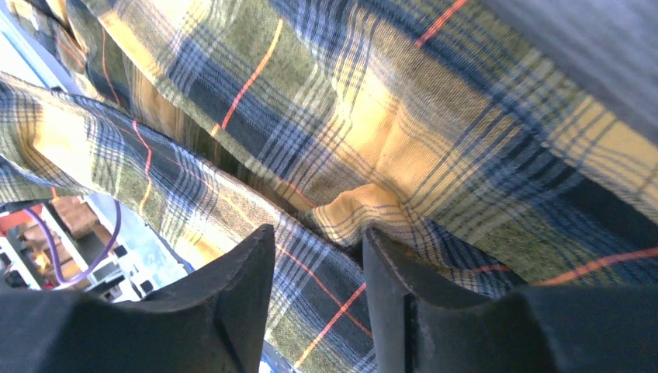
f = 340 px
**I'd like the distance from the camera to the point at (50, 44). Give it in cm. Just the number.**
34.0

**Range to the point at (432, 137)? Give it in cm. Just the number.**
10.0

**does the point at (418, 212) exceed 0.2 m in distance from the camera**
No.

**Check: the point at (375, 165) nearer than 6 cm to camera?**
No.

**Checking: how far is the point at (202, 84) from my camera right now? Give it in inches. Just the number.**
6.0

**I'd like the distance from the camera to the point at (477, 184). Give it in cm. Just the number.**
9.6

